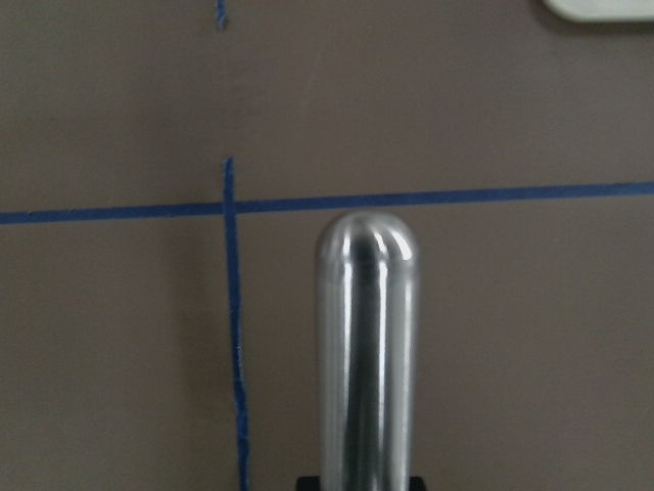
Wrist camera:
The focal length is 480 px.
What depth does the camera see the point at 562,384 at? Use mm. 355 millimetres
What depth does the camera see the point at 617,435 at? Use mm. 351 millimetres
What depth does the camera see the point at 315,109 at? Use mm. 374 millimetres
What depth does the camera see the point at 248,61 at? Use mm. 379 millimetres
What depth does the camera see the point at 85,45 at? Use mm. 388 millimetres
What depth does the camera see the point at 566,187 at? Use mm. 360 millimetres
